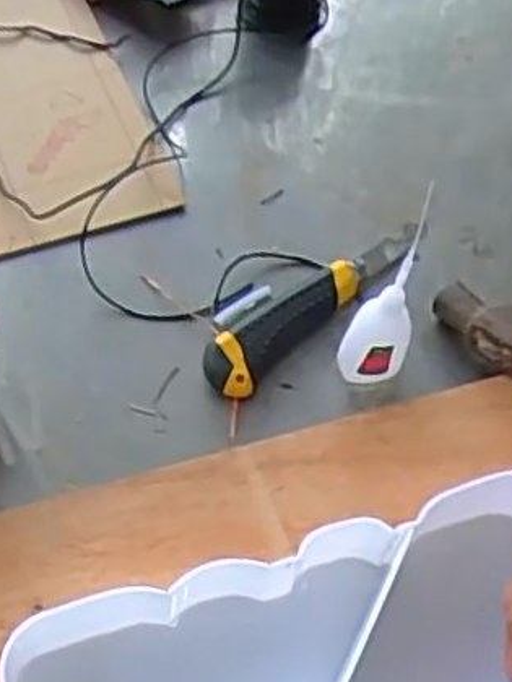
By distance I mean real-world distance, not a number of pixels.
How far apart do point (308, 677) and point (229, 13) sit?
548 millimetres

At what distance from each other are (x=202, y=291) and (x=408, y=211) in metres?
0.177

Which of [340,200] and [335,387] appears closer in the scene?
[335,387]

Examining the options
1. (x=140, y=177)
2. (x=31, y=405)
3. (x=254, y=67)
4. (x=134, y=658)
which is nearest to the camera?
(x=134, y=658)

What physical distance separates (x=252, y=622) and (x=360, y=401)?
185mm

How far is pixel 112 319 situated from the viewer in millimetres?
676

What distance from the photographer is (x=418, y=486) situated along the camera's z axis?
2.029ft

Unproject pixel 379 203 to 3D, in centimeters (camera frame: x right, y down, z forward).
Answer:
(9.1, -10.2, 76.8)

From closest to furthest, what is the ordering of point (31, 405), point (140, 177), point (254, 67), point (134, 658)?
point (134, 658), point (31, 405), point (140, 177), point (254, 67)

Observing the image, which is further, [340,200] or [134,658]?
[340,200]

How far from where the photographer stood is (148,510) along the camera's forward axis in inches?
22.91

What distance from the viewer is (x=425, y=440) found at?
0.631m

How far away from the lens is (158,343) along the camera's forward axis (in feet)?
2.197

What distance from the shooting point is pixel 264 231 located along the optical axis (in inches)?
29.06

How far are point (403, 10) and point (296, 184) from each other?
22.2 cm

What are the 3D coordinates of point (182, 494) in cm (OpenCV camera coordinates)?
(-4.4, 9.4, 59.0)

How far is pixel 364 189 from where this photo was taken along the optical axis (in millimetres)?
777

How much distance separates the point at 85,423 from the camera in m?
0.629

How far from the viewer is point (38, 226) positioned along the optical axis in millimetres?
700

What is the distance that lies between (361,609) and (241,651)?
75 mm

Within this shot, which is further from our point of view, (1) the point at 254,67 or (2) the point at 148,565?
(1) the point at 254,67

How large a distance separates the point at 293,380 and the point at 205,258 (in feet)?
0.382

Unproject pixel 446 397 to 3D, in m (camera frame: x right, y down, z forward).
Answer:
(0.122, 0.038, 0.650)
